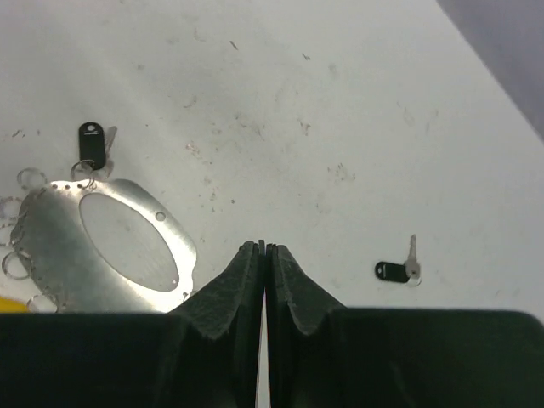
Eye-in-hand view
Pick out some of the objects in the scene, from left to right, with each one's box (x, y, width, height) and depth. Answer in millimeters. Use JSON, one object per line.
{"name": "silver metal plate", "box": [12, 179, 184, 133], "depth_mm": 310}
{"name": "key with black tag", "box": [78, 122, 29, 49], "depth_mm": 340}

